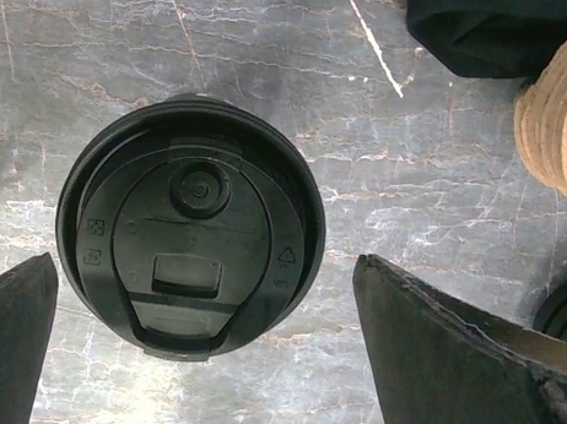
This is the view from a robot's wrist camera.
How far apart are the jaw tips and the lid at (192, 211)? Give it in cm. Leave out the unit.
1.8
